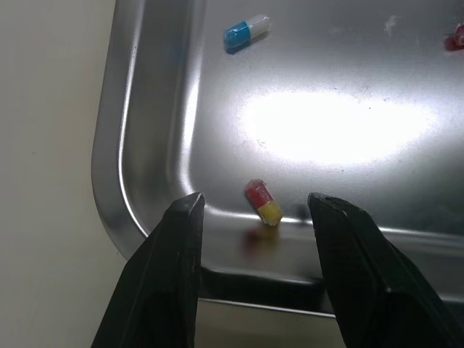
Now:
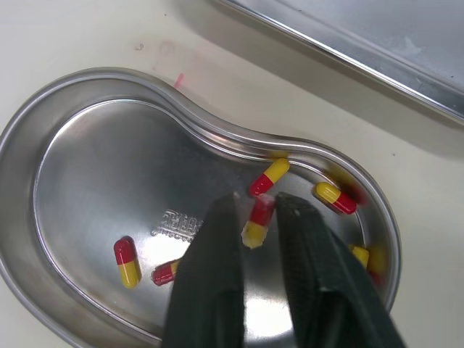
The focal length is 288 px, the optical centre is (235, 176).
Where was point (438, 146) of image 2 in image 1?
out of view
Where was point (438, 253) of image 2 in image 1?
out of view
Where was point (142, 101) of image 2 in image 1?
out of view
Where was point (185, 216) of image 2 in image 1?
out of view
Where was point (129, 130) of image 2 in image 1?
out of view
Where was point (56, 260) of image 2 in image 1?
out of view
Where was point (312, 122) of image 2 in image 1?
out of view
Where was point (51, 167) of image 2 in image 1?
out of view
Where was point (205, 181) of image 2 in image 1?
out of view
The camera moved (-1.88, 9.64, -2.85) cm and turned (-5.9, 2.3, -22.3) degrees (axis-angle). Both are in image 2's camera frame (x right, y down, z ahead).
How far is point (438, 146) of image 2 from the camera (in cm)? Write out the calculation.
In image 1: out of view, so can't triangulate
Depth: about 13.4 cm
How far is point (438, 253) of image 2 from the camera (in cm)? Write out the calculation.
In image 1: out of view, so can't triangulate
Depth: about 13.9 cm
